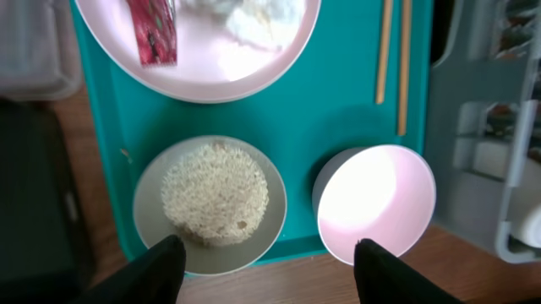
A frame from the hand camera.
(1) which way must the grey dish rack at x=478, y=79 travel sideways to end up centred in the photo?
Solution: Left.
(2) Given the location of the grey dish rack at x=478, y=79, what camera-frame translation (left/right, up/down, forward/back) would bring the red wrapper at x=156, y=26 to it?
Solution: 26.1 centimetres to the right, 3.4 centimetres down and 2.4 centimetres forward.
